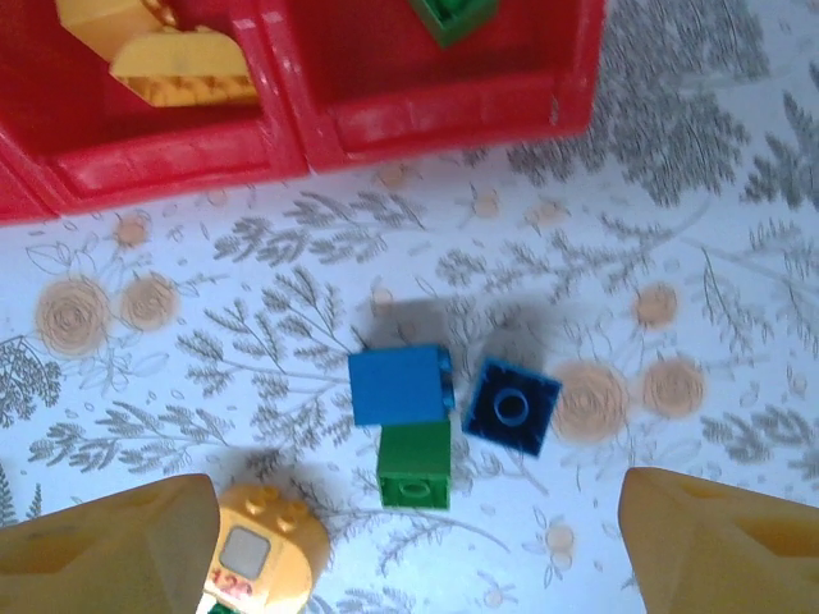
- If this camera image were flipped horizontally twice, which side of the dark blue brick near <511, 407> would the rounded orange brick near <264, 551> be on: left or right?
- Left.
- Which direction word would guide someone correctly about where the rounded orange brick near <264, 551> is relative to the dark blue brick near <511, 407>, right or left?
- Left.
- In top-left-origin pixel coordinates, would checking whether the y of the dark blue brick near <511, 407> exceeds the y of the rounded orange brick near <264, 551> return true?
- No.
